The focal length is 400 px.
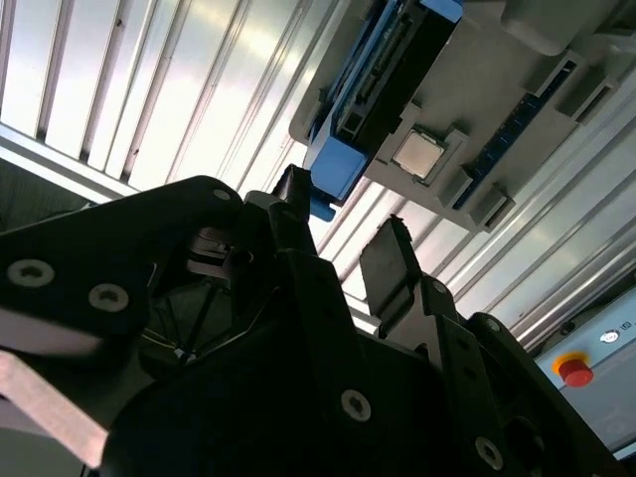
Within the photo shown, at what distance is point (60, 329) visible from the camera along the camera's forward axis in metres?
0.06

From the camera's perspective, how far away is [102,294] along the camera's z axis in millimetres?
66

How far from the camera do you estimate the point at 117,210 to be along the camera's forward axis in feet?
0.28

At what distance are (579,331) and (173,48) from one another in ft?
1.54

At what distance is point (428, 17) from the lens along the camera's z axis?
159mm

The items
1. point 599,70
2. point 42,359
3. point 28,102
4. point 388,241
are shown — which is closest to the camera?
point 42,359

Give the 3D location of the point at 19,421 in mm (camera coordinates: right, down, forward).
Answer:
(-51, 32, 67)

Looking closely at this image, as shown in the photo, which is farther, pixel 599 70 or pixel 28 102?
pixel 28 102

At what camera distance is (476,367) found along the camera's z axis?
0.09 meters

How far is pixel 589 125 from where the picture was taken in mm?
329

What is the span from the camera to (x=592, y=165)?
34.6cm

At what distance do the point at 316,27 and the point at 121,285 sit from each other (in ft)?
0.95

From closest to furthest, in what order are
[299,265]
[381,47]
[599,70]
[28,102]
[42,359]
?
[42,359]
[299,265]
[381,47]
[599,70]
[28,102]

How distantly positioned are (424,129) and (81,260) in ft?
1.00

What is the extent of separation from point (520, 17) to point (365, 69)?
69 mm

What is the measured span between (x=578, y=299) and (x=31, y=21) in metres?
0.58

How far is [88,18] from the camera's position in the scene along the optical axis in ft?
1.01

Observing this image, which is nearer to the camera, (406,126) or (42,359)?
(42,359)

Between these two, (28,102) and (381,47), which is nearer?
(381,47)

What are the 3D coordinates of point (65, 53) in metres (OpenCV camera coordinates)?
(-0.208, -0.152, 0.322)

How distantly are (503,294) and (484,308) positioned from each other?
0.03 metres

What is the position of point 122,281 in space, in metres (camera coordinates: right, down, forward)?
(-0.034, 0.008, 0.070)

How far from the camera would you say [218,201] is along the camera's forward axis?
0.339ft
